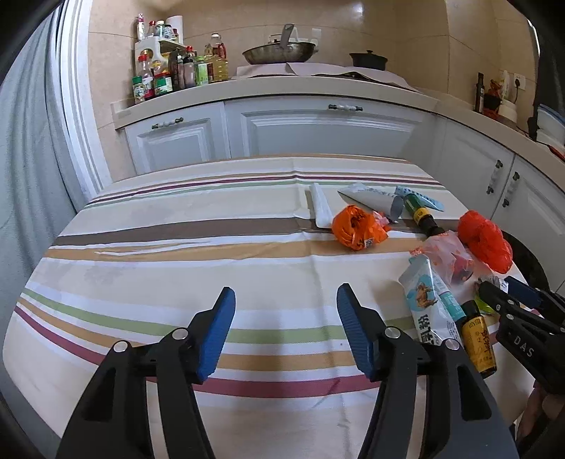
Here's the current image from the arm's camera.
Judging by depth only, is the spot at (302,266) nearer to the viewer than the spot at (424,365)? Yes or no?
no
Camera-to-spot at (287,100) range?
586 mm or so.
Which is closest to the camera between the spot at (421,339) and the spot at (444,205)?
That's the spot at (421,339).
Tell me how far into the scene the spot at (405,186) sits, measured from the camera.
About 324 mm from the camera.
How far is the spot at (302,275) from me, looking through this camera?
About 189 mm from the camera.
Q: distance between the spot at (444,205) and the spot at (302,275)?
Best guess: 272 mm.
